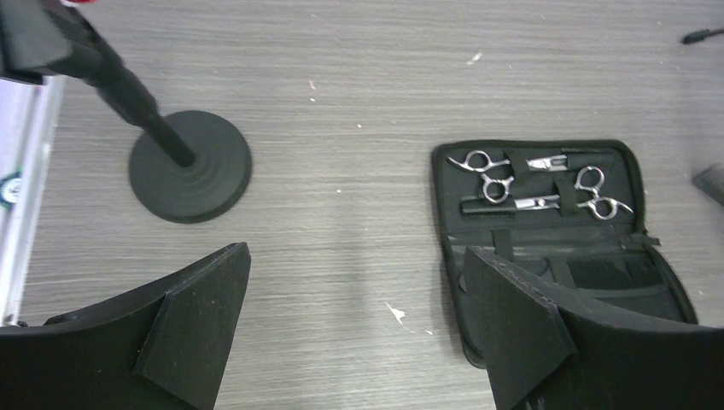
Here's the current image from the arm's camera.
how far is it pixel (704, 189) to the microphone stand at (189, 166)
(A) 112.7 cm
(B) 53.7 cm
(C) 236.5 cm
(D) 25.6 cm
(B)
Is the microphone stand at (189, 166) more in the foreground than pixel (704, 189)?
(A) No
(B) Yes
(B)
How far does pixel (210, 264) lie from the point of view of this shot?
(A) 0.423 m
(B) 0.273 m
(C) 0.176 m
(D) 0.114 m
(D)
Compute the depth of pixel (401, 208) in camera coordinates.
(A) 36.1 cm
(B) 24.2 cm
(A)
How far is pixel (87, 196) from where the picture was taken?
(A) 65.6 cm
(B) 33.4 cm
(B)
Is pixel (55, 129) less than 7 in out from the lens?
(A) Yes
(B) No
(B)
